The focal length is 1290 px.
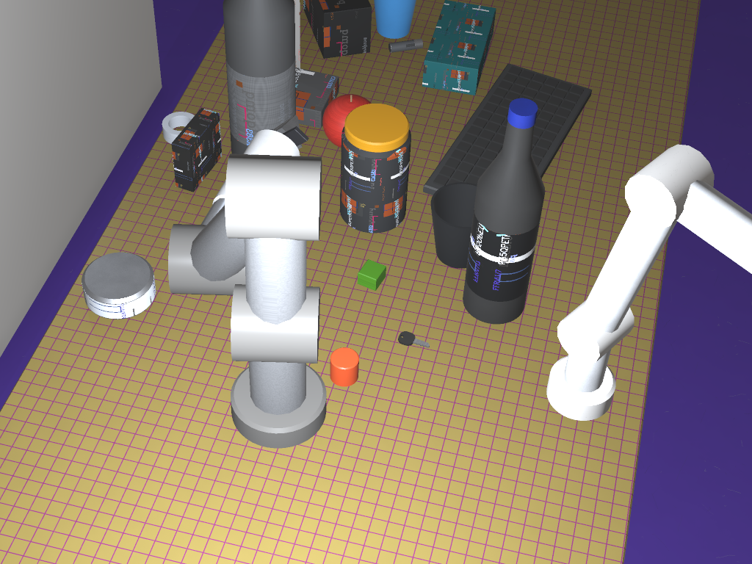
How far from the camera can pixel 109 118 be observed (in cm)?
254.5

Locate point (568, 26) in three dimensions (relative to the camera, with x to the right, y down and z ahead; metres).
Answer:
(0.294, -0.392, 1.967)

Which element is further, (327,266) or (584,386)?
(327,266)

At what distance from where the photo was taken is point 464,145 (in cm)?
173.9

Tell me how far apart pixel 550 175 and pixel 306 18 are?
0.482 meters

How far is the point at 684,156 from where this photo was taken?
1.184m

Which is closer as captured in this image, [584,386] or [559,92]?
[584,386]

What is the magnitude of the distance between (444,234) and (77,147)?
108.9 cm

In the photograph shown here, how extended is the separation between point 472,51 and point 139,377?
70.4 cm

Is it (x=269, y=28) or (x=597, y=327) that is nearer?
(x=597, y=327)

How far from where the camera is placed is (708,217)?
116.3 centimetres

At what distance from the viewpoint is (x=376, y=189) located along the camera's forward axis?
5.177 ft

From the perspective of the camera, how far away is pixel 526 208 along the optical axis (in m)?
1.408

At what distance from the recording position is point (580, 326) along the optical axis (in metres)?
1.350

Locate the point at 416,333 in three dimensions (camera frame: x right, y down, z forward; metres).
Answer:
(0.048, 0.061, 1.527)

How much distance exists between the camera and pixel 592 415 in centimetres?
143.6

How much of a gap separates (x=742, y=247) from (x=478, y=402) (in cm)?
40.8
